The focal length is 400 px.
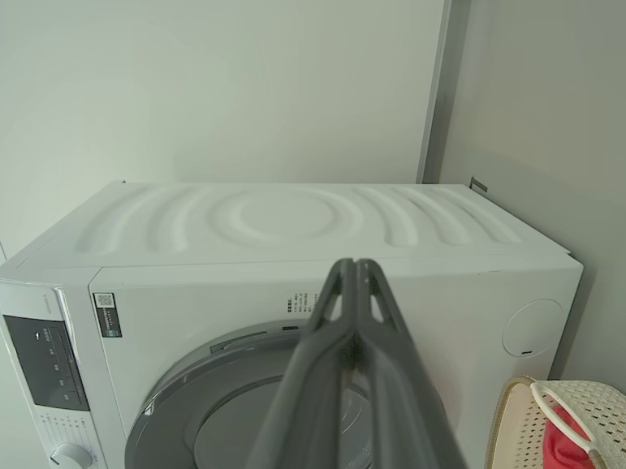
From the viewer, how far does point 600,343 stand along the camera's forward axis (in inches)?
16.21

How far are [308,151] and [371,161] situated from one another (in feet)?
0.397

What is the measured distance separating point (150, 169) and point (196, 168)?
0.077m

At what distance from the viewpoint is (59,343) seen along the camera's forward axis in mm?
389

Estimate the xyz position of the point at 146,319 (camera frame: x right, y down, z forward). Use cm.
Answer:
(-15.3, 7.8, 37.8)

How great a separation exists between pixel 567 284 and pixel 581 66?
9.77 inches

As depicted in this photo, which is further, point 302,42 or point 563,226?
point 302,42

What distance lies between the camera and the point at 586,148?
1.386 feet

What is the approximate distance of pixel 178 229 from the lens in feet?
1.493

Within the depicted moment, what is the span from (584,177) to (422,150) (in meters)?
0.350

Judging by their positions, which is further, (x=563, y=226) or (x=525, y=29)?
(x=525, y=29)

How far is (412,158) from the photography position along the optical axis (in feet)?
2.469

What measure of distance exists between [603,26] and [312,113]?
429 mm

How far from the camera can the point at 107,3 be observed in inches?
23.35

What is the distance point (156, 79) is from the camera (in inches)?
25.34

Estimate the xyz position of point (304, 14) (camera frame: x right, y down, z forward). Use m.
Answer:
(-0.014, -0.346, 0.625)

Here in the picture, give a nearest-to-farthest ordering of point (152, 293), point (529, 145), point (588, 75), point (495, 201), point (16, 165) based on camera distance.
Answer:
point (152, 293)
point (588, 75)
point (529, 145)
point (495, 201)
point (16, 165)

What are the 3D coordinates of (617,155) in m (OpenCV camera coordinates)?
(0.313, -0.082, 0.388)

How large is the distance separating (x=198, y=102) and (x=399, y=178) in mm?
385

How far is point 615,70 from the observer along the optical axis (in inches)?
15.25

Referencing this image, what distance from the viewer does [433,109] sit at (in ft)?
2.329

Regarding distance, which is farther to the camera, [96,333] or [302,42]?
[302,42]

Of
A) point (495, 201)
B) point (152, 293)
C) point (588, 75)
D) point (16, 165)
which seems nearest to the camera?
point (152, 293)
